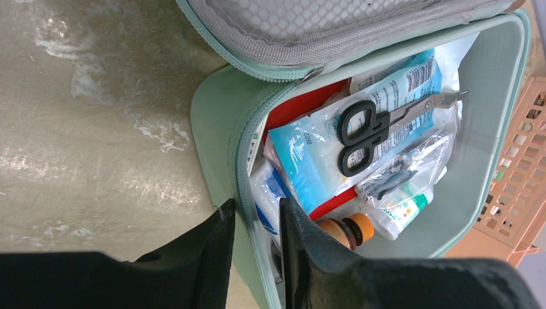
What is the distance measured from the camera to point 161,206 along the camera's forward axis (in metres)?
0.199

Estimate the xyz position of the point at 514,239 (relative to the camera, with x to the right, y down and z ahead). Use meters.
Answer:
(0.358, 0.124, 0.413)

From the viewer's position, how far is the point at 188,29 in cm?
16.6

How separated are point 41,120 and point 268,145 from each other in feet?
0.425

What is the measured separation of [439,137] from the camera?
0.246 m

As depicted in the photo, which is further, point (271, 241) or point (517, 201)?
point (517, 201)

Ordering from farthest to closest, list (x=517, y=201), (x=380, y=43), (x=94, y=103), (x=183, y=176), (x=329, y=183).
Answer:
1. (x=517, y=201)
2. (x=329, y=183)
3. (x=183, y=176)
4. (x=94, y=103)
5. (x=380, y=43)

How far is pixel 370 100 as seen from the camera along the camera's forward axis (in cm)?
19.4

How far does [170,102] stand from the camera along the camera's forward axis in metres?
0.176

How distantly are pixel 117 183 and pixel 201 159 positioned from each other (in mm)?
55

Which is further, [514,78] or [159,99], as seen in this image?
[514,78]

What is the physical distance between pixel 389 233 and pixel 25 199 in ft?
0.958

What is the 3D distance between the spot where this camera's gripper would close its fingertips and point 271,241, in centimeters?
6.7

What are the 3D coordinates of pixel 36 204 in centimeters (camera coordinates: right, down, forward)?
(-14.0, 2.7, 15.9)

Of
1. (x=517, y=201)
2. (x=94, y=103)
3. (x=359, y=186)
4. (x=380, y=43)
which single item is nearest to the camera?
(x=380, y=43)

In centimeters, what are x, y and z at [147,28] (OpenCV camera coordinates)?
(-7.3, -7.3, 15.5)

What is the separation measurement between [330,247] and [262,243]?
0.069 m

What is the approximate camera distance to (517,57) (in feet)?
0.705

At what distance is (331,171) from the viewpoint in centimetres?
21.4

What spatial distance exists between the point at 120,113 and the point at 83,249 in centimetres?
9.6

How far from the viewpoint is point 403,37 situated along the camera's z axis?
0.138 m

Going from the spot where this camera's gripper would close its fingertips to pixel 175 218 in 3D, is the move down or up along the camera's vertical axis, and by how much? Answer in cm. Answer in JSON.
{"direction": "down", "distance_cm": 2.1}

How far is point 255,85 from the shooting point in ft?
0.411

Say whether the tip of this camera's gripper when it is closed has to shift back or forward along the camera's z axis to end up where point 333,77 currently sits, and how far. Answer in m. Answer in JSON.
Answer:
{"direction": "back", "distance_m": 0.019}

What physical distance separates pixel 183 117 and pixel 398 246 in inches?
9.85

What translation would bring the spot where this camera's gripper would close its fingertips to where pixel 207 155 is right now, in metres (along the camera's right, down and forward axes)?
(-0.035, -0.026, 0.020)

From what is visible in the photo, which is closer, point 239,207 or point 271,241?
point 239,207
